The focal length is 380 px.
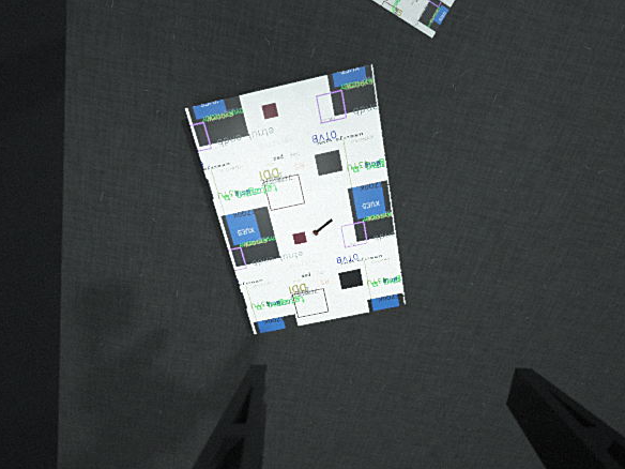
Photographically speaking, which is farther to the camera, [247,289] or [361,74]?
[247,289]

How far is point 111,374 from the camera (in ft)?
1.380

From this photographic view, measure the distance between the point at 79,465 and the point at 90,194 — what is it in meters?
0.359

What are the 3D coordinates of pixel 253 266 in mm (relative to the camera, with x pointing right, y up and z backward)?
(-56, -29, -352)

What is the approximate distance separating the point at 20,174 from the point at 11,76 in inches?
11.72

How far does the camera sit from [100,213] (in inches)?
13.76

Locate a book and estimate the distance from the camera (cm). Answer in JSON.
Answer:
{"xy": [298, 187], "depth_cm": 32.7}

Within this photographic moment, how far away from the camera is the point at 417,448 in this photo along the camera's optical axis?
490 mm

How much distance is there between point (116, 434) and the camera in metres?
0.454

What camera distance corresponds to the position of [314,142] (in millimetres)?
313

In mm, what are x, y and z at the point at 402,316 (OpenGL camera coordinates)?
(96, -87, -414)

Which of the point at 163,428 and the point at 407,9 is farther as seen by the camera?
the point at 163,428

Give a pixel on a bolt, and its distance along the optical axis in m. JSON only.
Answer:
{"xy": [324, 225], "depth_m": 0.337}

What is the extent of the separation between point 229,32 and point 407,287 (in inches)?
11.54

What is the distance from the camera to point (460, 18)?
12.11 inches

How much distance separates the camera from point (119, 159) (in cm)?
33.1

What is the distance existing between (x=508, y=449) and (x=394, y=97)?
0.457m

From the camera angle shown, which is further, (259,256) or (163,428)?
(163,428)

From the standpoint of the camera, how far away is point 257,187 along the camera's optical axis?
0.324 metres
